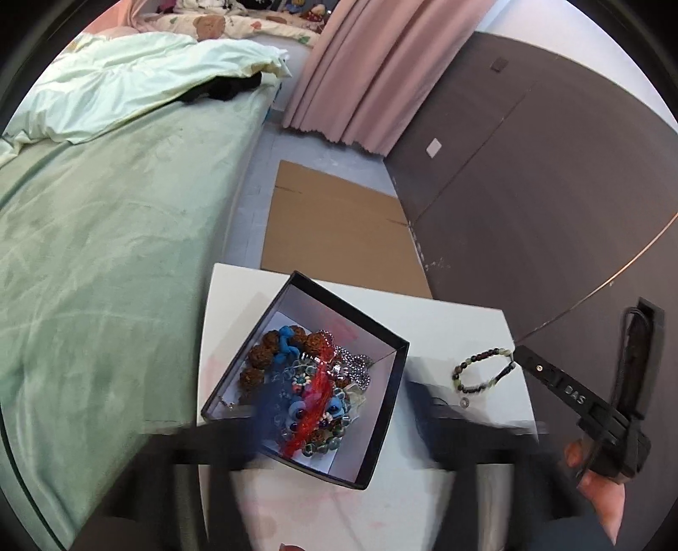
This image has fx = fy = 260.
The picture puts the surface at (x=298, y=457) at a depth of 15.6 cm.
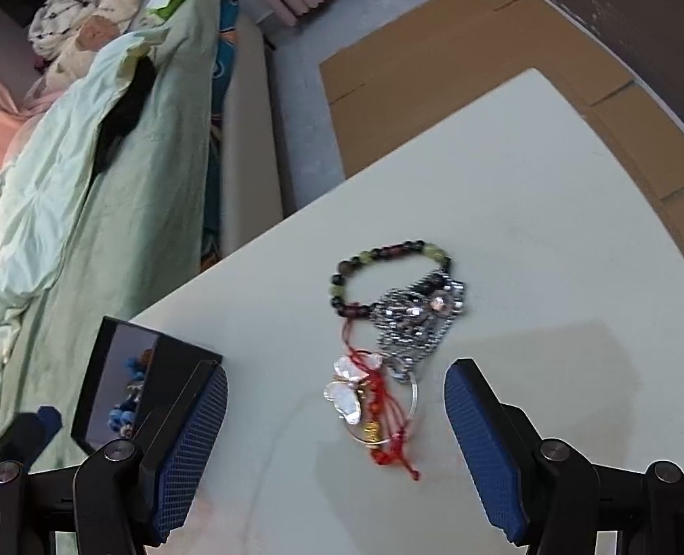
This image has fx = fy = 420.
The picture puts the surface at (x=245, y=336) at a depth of 29.5 cm.
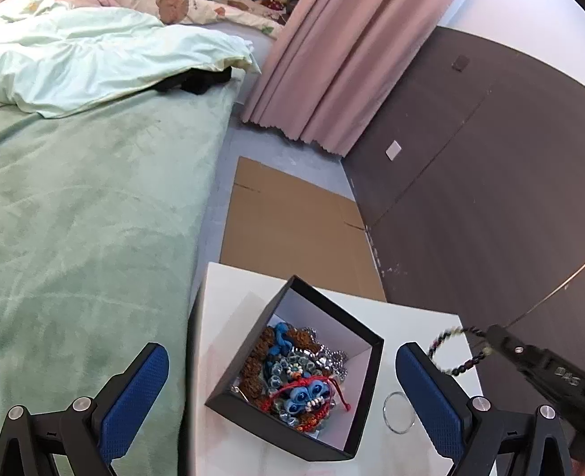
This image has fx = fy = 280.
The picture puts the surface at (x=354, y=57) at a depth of 121.9 cm.
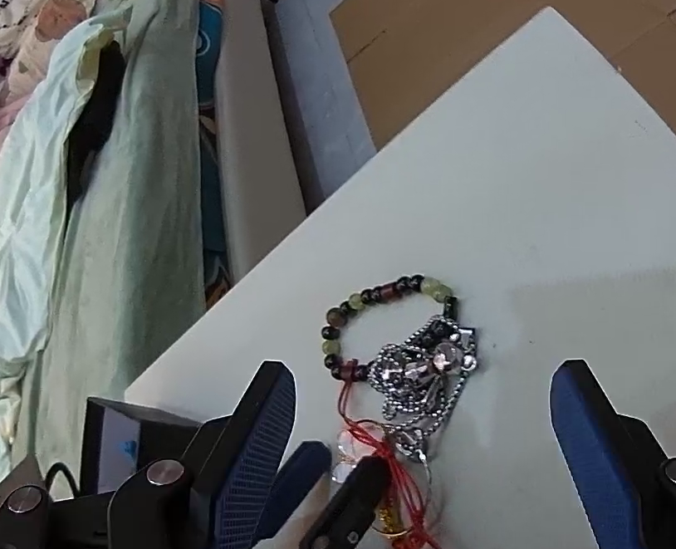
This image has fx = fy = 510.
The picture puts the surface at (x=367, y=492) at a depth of 19.5 cm.
